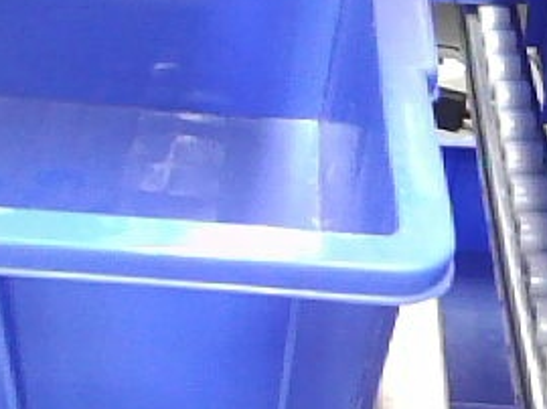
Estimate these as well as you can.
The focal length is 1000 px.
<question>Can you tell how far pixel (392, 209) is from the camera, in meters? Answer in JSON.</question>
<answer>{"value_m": 0.347}</answer>
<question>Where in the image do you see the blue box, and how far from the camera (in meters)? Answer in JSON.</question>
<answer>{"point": [148, 347], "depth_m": 0.353}</answer>
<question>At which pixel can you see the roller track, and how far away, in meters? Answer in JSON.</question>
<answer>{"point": [545, 300], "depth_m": 0.568}</answer>
